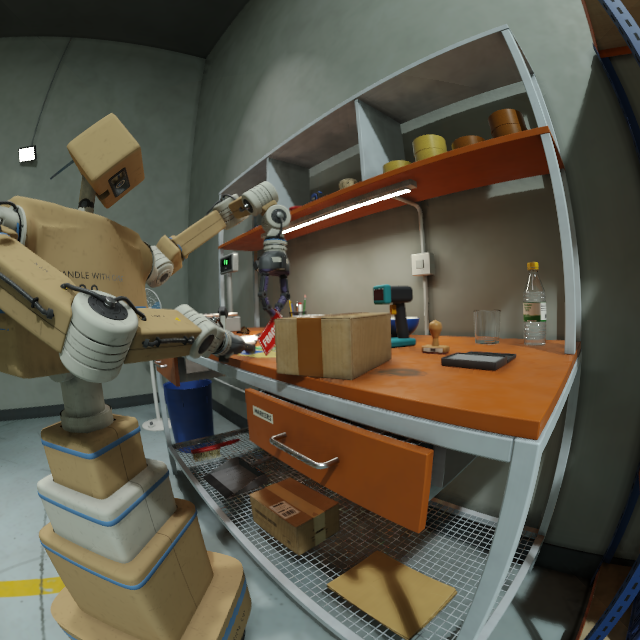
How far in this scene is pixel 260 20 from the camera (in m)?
2.057

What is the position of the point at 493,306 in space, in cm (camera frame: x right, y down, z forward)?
(57.2, -4.4, 94.2)

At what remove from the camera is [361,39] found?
1229mm

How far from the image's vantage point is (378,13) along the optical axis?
3.649 feet

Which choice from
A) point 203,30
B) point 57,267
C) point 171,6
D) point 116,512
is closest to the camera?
point 57,267

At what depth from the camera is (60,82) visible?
206.2cm

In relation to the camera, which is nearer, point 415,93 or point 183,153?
point 415,93

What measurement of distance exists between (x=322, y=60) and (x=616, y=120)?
5.304 feet

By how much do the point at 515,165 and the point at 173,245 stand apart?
98.6 cm

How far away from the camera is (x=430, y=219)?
43.36 inches

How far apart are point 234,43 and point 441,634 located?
4619mm

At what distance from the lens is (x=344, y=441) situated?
436mm

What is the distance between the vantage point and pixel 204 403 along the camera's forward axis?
2.012 metres

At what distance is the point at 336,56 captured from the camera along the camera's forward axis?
4.535 ft

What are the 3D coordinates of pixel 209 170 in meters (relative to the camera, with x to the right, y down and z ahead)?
(-1.107, -1.498, 2.817)

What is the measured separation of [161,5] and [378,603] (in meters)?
5.020

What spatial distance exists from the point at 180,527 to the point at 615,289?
1306 mm

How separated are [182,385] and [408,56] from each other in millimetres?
2506

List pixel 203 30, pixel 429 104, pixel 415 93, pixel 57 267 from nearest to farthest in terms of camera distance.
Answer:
pixel 57 267 < pixel 415 93 < pixel 429 104 < pixel 203 30

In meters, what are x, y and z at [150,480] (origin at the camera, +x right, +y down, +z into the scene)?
(-0.377, 0.357, 0.576)

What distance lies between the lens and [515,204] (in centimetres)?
84.4

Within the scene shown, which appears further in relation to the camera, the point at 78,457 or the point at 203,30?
the point at 203,30

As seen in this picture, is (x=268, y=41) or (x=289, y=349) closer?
(x=289, y=349)
